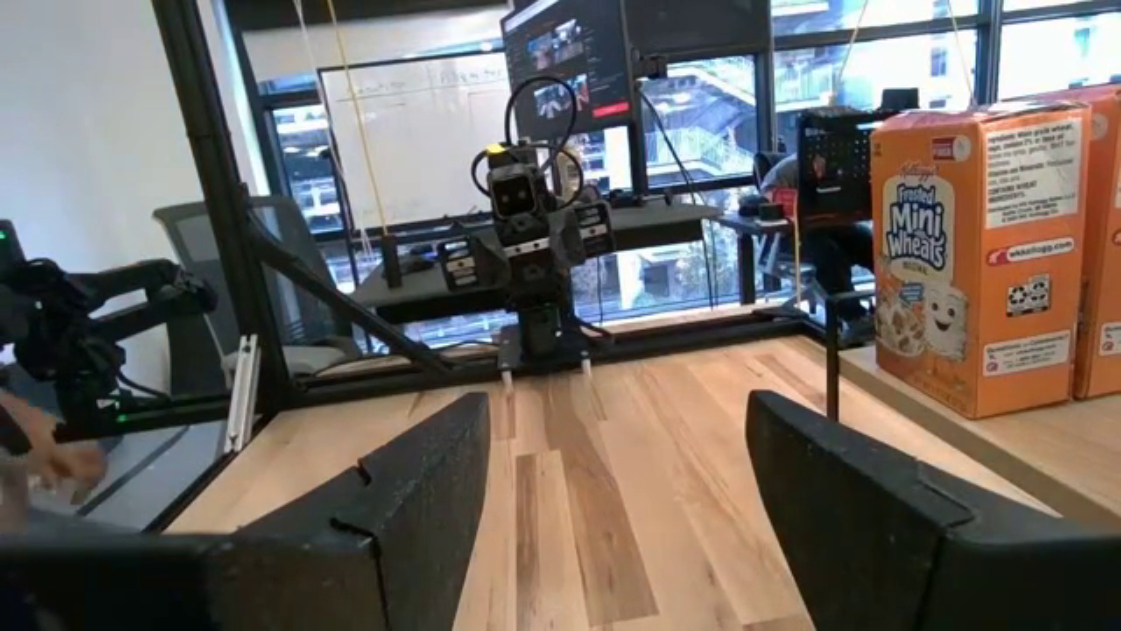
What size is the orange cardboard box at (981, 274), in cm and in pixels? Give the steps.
Actual span: about 12.1 cm
Edges: (981, 109), (981, 416)
Span in pixels = 416 - 109 = 307 px
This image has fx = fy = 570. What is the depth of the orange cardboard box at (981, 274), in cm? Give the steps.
Distance = focal length * actual span / span in pixels = 570 * 12.1 / 307 = 22.5 cm
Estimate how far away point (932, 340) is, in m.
0.25
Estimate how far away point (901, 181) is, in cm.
25.3
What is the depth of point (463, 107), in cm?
330.2
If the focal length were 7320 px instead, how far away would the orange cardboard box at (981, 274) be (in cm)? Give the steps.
Distance = focal length * actual span / span in pixels = 7320 * 12.1 / 307 = 288.5 cm
